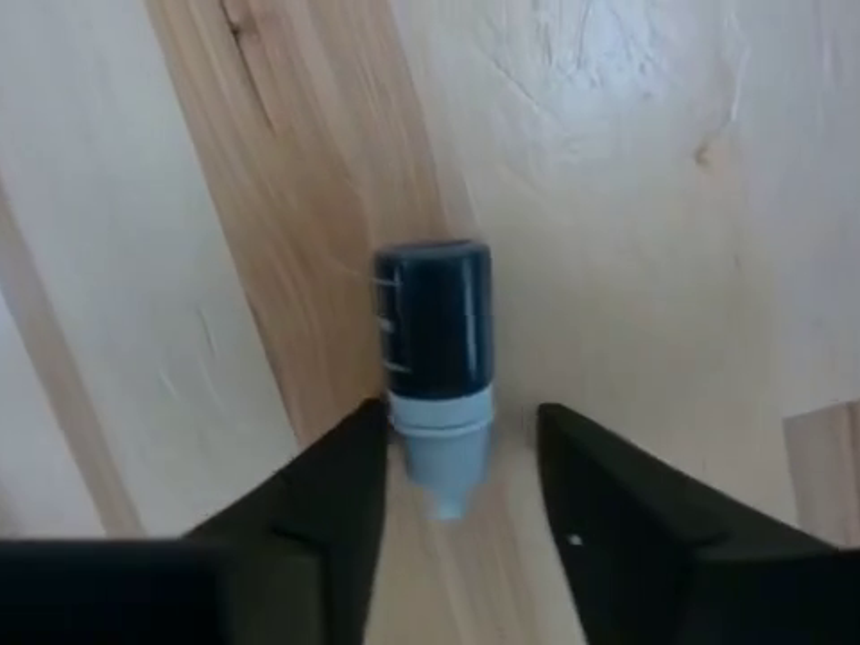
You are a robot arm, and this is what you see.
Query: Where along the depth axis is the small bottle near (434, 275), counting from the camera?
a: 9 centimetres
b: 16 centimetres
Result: a: 9 centimetres
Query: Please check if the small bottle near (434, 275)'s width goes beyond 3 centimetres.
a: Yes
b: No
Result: b: No
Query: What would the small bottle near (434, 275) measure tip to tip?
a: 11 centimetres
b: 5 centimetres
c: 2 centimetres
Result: b: 5 centimetres
